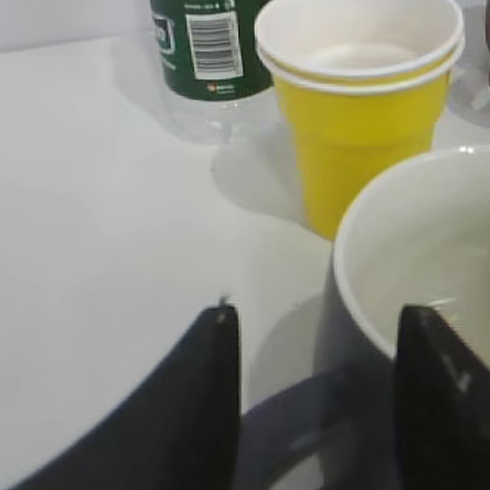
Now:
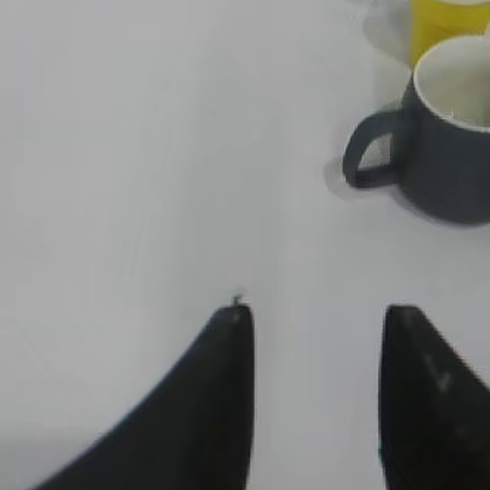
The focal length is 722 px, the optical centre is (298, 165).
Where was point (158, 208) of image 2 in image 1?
out of view
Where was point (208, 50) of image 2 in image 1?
out of view
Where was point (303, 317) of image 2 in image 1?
out of view
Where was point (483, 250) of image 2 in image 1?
out of view
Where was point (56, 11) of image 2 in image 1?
out of view
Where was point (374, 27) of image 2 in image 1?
[233, 172]
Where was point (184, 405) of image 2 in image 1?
on the gripper
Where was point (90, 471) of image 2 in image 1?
on the gripper
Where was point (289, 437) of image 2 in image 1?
out of view
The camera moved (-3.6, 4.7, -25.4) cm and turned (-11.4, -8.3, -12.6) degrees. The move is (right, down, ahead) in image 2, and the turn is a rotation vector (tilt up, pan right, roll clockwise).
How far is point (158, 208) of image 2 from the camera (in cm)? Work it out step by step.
Same point in image 1: out of view, so can't triangulate
Depth by eye ≈ 44.6 cm
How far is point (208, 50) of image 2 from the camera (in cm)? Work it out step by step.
Same point in image 1: out of view, so can't triangulate
Depth by eye ≈ 54.5 cm
